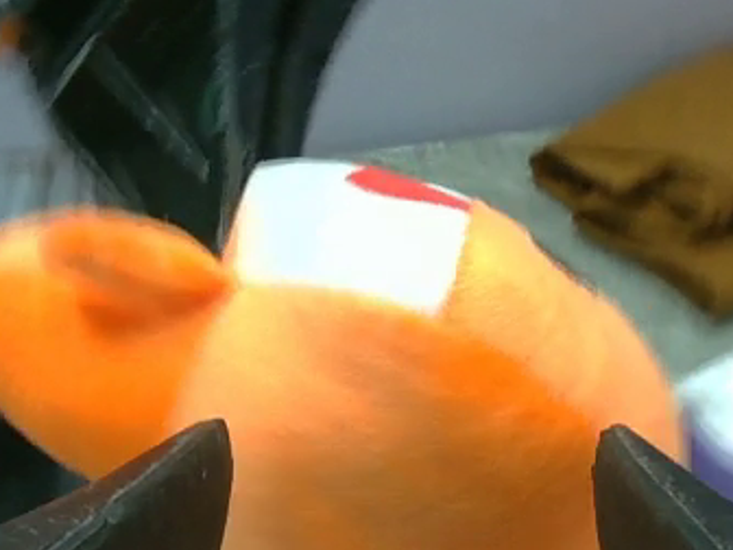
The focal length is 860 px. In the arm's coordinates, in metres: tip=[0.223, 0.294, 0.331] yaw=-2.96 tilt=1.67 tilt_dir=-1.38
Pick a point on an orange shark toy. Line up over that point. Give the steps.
Orange shark toy: pixel (413, 378)
Where the gripper would land: (408, 482)
Offset right in the picture ≈ 0.001 m
Offset up in the picture ≈ 0.011 m
Picture right, in the arm's axes = (cos(yaw), sin(yaw)) = (cos(-2.96), sin(-2.96)) = (-0.984, -0.181)
Picture up, in the arm's axes = (-sin(yaw), cos(yaw)) = (0.181, -0.984)
Move = offset right · picture right + offset up · picture up = 0.001 · (-0.984, -0.181) + 0.011 · (0.181, -0.984) = (0.001, -0.011) m
Goal = tip + move = (0.223, 0.294) + (0.001, -0.011) = (0.224, 0.283) m
Length of the move = √(0.001² + (-0.011)²) = 0.011 m
Already lined up (within 0.02 m)? 0.011 < 0.02, so yes
